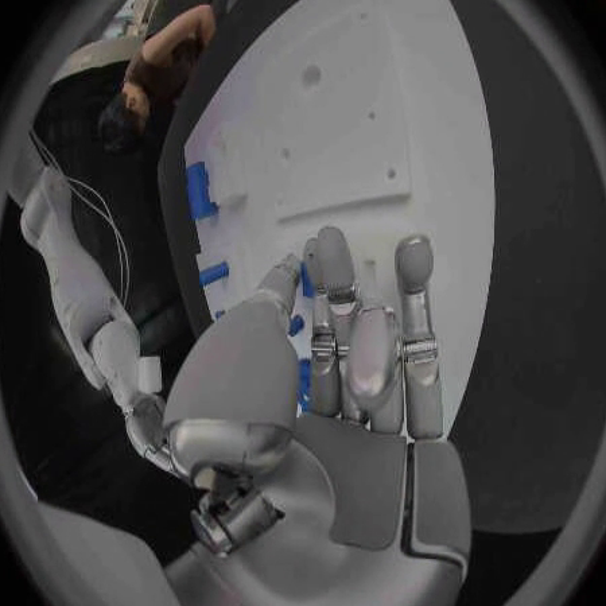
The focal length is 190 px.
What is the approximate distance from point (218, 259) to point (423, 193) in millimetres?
237

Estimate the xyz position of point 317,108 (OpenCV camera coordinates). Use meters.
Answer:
(0.009, -0.108, 0.100)

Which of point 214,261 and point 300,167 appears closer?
point 300,167

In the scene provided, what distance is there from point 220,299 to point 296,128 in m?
0.221

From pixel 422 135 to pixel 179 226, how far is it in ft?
1.533

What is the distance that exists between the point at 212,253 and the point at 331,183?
0.202m

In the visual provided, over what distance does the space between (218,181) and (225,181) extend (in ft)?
0.053

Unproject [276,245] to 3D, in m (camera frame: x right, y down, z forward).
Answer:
(-0.025, -0.043, 0.170)

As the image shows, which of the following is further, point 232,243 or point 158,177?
point 158,177

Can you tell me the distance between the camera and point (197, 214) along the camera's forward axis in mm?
208

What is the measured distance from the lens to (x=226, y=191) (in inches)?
6.91

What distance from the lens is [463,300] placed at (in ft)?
0.284

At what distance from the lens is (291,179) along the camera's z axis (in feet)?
0.432

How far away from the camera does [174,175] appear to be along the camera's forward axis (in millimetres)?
323

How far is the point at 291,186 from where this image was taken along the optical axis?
13.4 centimetres

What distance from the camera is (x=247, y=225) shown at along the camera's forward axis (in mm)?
190

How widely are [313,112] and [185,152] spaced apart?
284 mm

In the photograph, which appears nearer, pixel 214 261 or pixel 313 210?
pixel 313 210

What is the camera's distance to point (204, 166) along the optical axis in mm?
192

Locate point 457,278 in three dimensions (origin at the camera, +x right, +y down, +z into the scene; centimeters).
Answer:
(9.2, -1.3, 8.6)

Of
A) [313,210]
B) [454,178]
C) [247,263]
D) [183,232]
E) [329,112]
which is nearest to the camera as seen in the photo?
[454,178]

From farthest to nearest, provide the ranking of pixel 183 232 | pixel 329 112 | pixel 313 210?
pixel 183 232 > pixel 313 210 > pixel 329 112

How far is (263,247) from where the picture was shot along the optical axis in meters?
0.182
